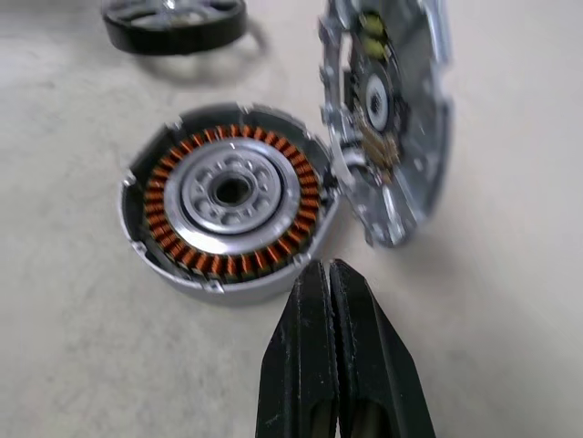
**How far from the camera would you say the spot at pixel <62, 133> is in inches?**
6.8

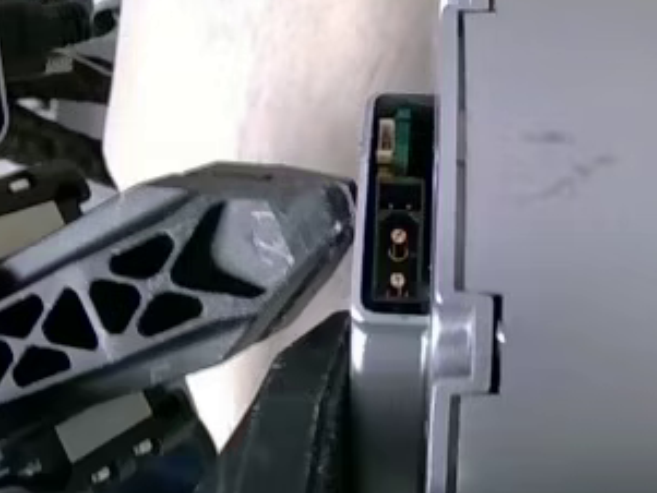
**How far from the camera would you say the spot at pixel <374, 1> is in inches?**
8.6

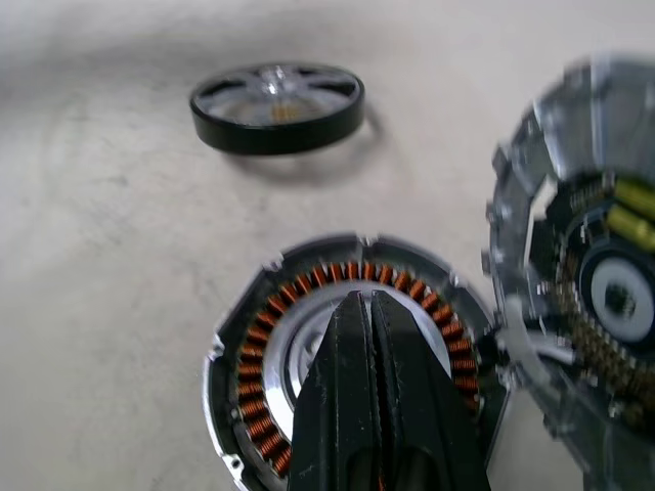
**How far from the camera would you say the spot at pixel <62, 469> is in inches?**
4.2

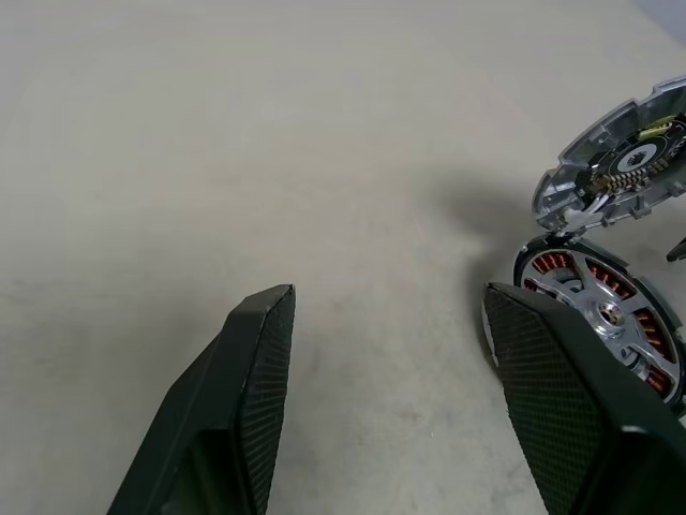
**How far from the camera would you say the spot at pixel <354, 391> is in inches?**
6.1

